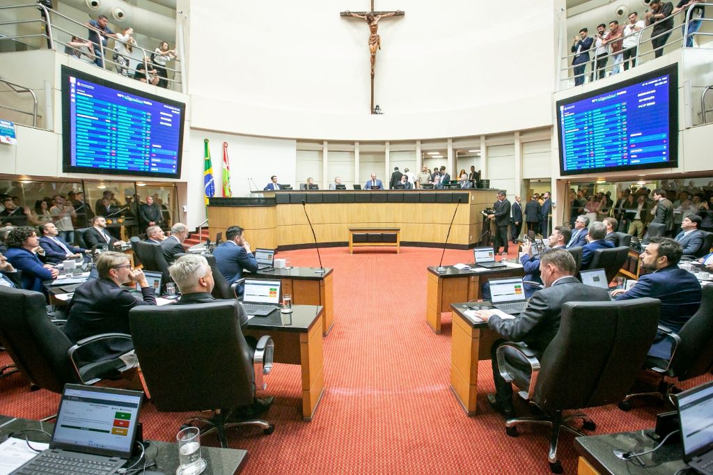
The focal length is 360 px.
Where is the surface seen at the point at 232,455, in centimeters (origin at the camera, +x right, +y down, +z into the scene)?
(-43, 75, 125)

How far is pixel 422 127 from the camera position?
39.1 feet

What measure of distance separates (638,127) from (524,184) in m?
4.48

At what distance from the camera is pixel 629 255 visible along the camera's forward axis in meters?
5.45

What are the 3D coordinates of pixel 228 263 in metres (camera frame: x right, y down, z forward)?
(-1.39, 0.28, 3.89)

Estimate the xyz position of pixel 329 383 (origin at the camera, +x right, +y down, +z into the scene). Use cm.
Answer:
(-23, 124, 305)

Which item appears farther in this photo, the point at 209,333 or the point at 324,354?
the point at 324,354

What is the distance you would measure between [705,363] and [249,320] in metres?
3.05

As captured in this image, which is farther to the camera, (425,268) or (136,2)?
(136,2)

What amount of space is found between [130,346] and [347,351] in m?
1.93

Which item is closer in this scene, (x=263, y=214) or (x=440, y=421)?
(x=440, y=421)

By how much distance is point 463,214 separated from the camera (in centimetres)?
976

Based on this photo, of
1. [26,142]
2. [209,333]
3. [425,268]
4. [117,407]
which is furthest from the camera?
[425,268]

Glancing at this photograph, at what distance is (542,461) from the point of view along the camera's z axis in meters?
2.10

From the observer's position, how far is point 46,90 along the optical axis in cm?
598

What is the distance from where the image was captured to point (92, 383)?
236 centimetres

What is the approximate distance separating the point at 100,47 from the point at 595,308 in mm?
9022

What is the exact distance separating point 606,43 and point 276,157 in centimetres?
897

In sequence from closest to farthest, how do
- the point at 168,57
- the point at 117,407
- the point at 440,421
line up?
the point at 117,407 < the point at 440,421 < the point at 168,57

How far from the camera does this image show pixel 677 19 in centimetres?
811

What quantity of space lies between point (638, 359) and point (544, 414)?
915mm

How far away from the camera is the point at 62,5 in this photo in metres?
8.90

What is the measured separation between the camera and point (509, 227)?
9.28 meters
